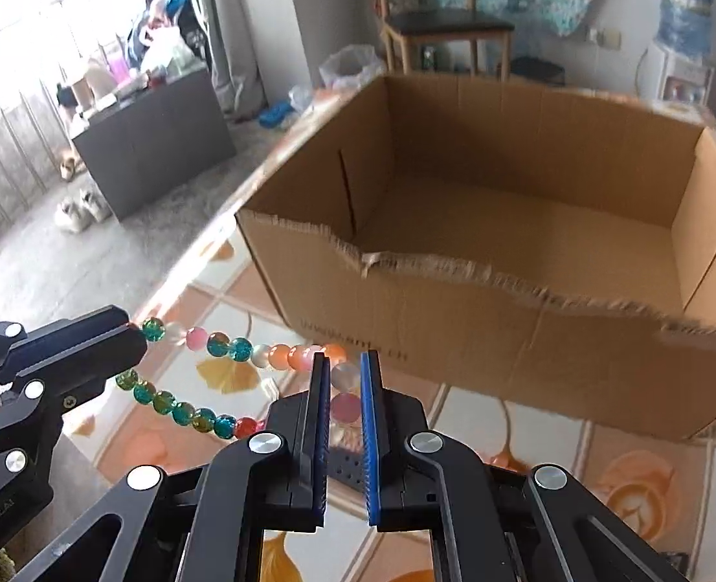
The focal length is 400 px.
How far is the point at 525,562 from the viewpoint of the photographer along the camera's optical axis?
5.6 cm

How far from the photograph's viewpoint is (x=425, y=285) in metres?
0.173

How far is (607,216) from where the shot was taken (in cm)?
30.6

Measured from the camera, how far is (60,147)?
173.8cm

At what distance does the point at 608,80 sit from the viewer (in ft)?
4.527

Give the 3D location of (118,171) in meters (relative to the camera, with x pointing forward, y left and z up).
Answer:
(1.218, 0.878, 0.428)

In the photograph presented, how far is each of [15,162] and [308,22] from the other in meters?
1.771

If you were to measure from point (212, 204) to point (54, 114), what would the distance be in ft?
4.829

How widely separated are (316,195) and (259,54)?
167.3cm

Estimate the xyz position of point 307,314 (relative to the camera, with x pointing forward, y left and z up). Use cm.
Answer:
(24.5, 3.1, -1.5)

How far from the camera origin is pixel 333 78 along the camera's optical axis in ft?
4.922

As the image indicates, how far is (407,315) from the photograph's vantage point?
0.646 ft

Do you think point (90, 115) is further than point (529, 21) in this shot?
No

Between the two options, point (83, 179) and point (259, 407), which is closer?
point (259, 407)

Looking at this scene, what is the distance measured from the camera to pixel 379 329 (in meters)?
0.219

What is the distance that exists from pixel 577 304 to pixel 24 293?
1.706m

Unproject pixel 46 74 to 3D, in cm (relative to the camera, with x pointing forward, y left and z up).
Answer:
(145.9, 174.8, 118.0)

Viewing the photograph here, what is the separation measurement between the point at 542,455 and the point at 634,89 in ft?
6.328

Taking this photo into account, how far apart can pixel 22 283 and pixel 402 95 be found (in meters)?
1.638

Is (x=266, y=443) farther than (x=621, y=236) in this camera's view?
No

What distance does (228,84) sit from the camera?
1602mm

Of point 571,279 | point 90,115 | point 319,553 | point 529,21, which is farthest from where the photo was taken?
point 529,21

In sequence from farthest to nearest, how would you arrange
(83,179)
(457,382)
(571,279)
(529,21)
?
(83,179)
(529,21)
(571,279)
(457,382)
